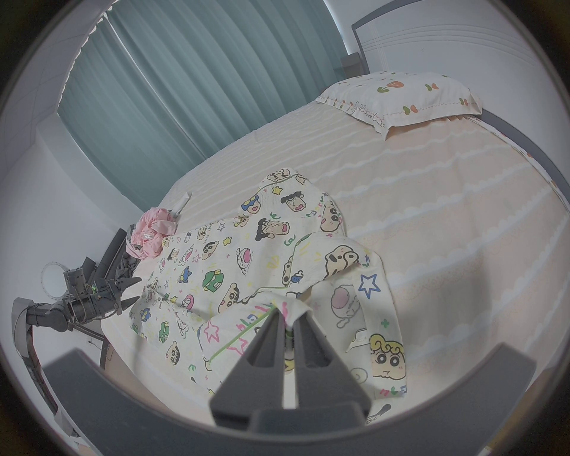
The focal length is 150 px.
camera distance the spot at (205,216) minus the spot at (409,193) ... 10 inches
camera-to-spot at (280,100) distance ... 43 inches
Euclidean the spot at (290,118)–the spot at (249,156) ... 17 inches
